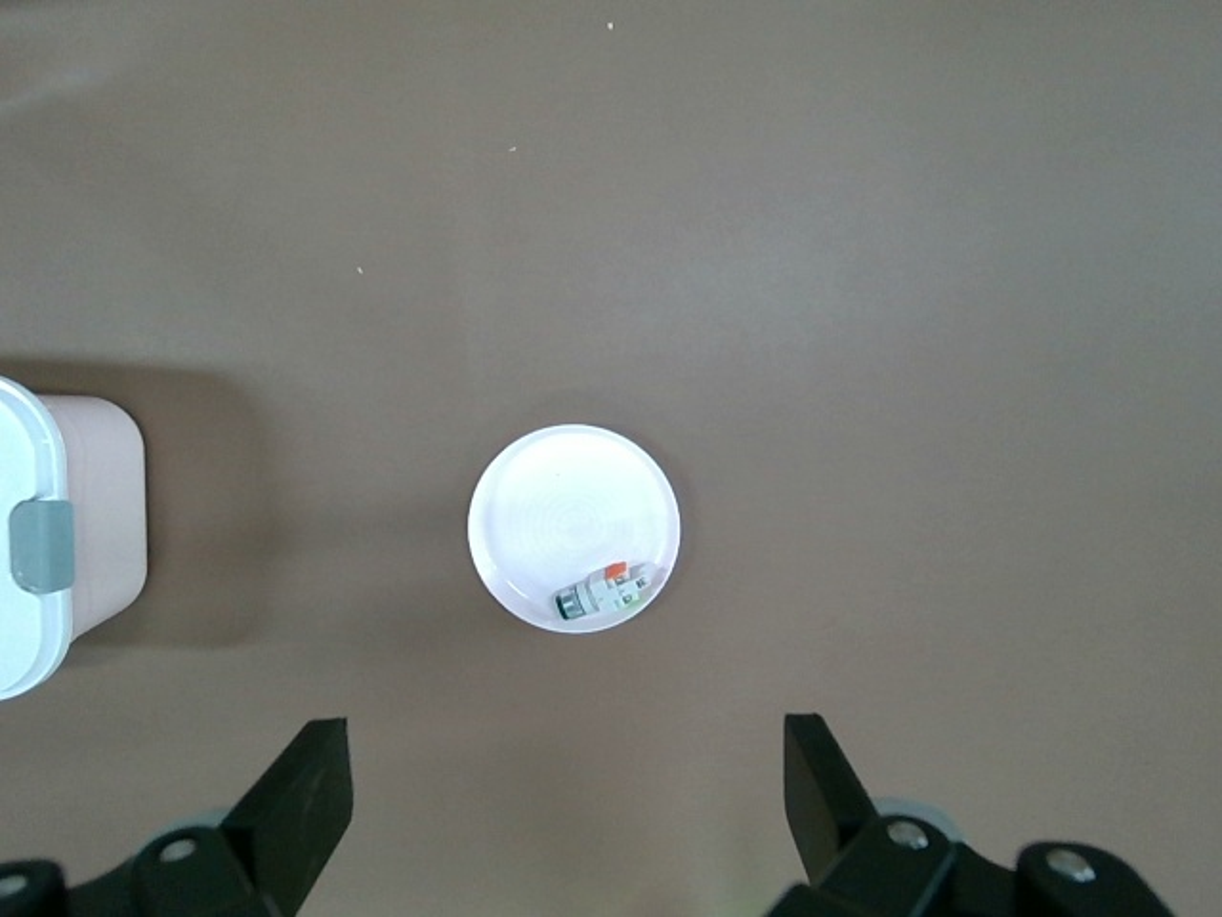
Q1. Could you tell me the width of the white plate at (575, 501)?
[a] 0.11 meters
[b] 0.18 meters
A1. b

